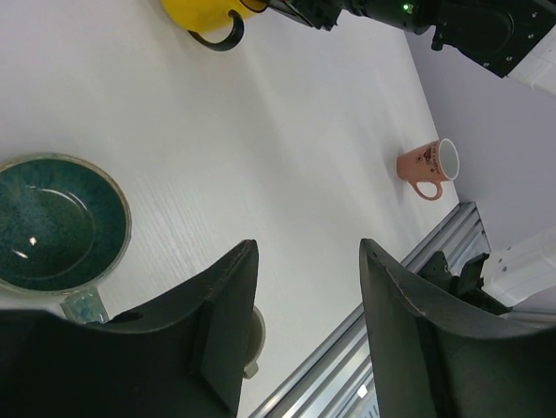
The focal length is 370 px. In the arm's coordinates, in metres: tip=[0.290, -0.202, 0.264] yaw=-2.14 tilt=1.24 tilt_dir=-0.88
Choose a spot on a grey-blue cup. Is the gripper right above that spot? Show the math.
Grey-blue cup: pixel (66, 214)
Going straight down, the gripper lands at: (128, 274)
Error right in the image ~ -0.058 m
Error up in the image ~ 0.044 m
Image right, in the arm's axes = (cos(yaw), sin(yaw)) = (cos(-2.14), sin(-2.14)) = (-0.539, -0.842)
Image up, in the arm's axes = (-sin(yaw), cos(yaw)) = (0.842, -0.539)
Move = error right * image right + error up * image up = -0.058 * (-0.539, -0.842) + 0.044 * (0.842, -0.539) = (0.068, 0.025) m
New position = tip + move = (0.290, -0.202) + (0.068, 0.025) = (0.358, -0.177) m
Distance to move = sqrt(0.068**2 + 0.025**2) = 0.072 m
Lined up (within 0.02 m)? 0.072 >= 0.02, so no
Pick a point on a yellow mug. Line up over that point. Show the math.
Yellow mug: pixel (201, 3)
Going straight down, the gripper lands at: (128, 274)
Error right in the image ~ 0.016 m
Error up in the image ~ 0.256 m
Image right, in the arm's axes = (cos(yaw), sin(yaw)) = (cos(-2.14), sin(-2.14)) = (-0.539, -0.842)
Image up, in the arm's axes = (-sin(yaw), cos(yaw)) = (0.842, -0.539)
Move = error right * image right + error up * image up = 0.016 * (-0.539, -0.842) + 0.256 * (0.842, -0.539) = (0.207, -0.151) m
New position = tip + move = (0.290, -0.202) + (0.207, -0.151) = (0.497, -0.353) m
Distance to move = sqrt(0.207**2 + (-0.151)**2) = 0.256 m
Lined up to begin with (within 0.02 m)? 0.256 >= 0.02, so no
